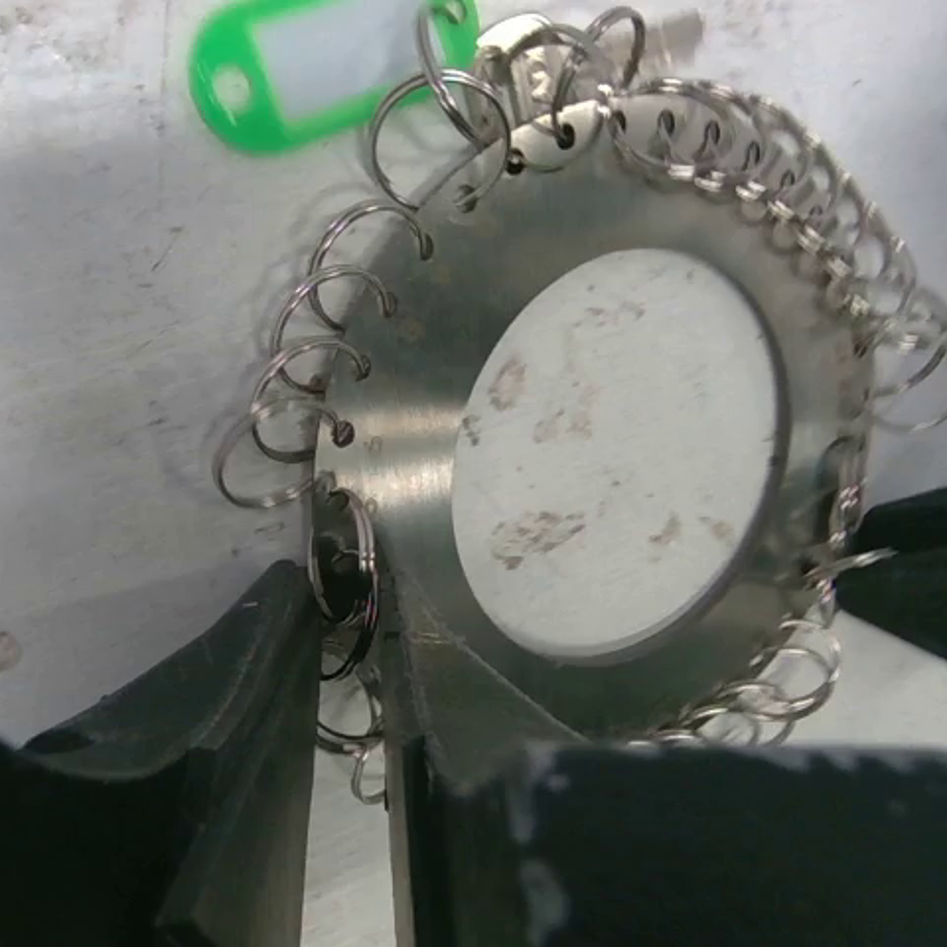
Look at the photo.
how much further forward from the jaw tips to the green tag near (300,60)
Close to 5.3 cm.
